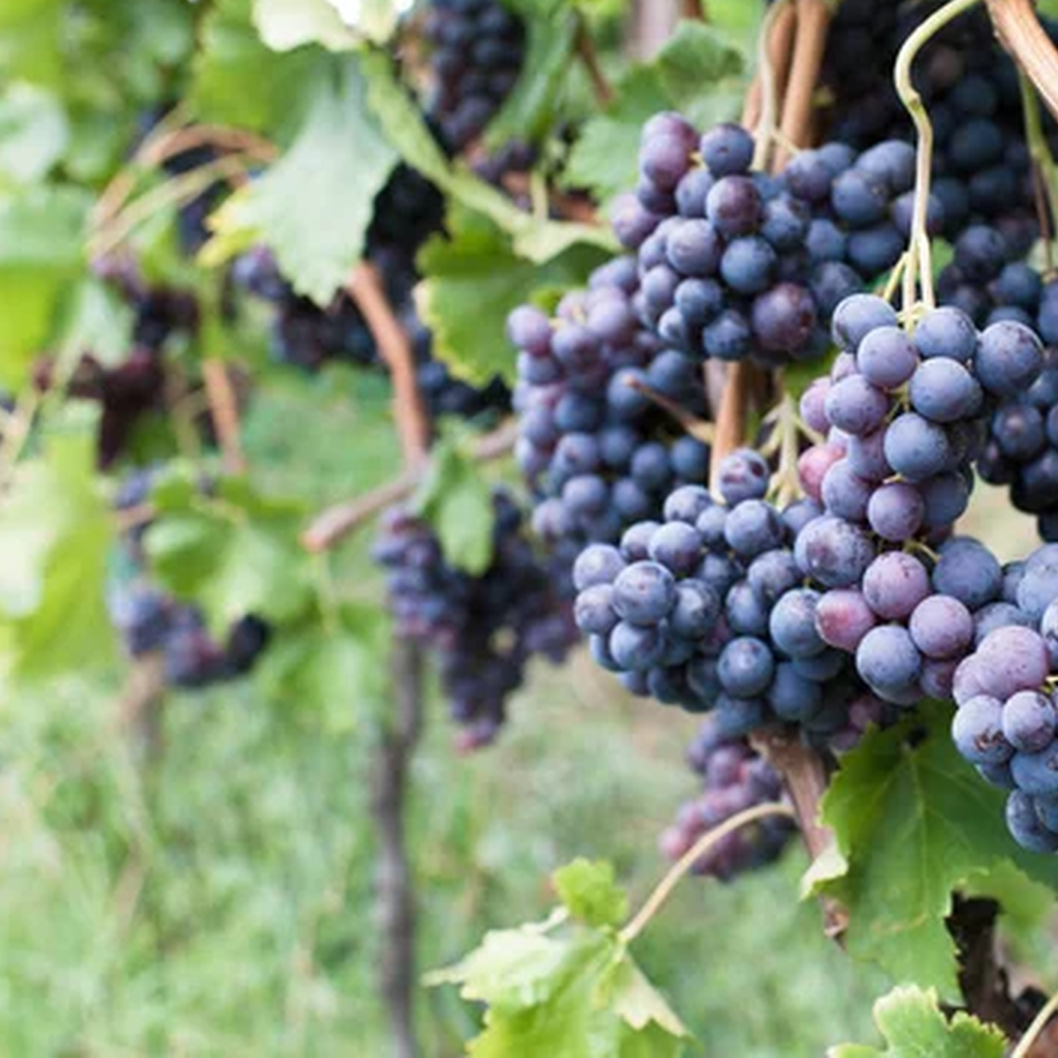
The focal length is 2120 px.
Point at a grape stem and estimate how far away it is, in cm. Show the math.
Pixel: (927, 121)
Edges: (921, 304), (948, 1)
Span in the image = sqrt((948 - 921)^2 + (304 - 1)^2) = 304 px
Physical span: about 7.0 cm
Distance from the camera = focal length * physical span / span in the image = 2120 * 7.0 / 304 = 48.8 cm
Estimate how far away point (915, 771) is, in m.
0.576
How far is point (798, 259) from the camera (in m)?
0.552
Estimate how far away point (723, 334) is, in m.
0.546
